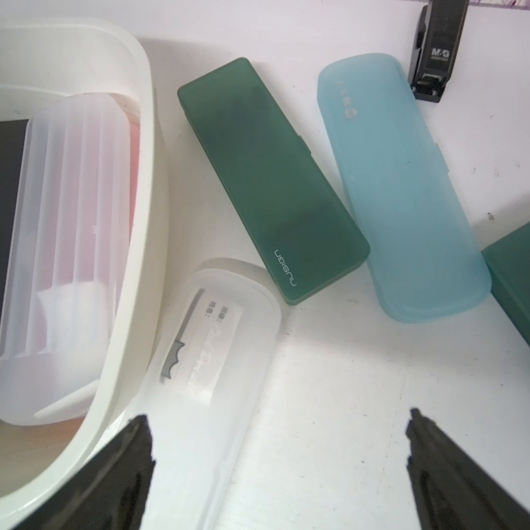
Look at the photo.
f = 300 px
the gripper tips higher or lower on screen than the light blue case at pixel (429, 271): lower
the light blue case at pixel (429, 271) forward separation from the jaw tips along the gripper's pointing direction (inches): 5
